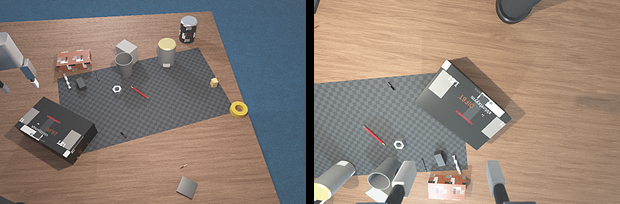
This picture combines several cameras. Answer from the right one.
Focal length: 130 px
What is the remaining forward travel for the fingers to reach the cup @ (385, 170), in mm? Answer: 252 millimetres
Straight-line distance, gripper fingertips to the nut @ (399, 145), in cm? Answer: 43.0 centimetres
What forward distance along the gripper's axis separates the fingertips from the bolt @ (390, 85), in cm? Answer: 31.7 centimetres
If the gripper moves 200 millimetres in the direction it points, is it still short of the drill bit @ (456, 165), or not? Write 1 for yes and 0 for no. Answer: 1
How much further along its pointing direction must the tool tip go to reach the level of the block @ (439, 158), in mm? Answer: 296 millimetres
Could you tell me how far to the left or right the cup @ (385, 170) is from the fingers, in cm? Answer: Left by 24.1 centimetres
